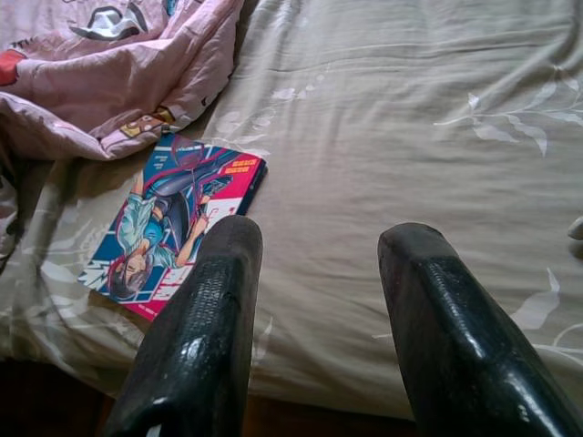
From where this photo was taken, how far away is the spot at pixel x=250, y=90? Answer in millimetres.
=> Approx. 460 millimetres.
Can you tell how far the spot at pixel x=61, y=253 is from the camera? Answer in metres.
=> Approx. 0.451 metres.
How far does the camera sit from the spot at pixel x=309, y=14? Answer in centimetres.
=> Approx. 48.0 centimetres.
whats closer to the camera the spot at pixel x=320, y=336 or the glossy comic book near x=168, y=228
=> The spot at pixel x=320, y=336.
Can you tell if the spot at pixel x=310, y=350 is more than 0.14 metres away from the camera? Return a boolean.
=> True
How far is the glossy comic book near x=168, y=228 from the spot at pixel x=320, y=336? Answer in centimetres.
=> Approx. 20.3 centimetres.
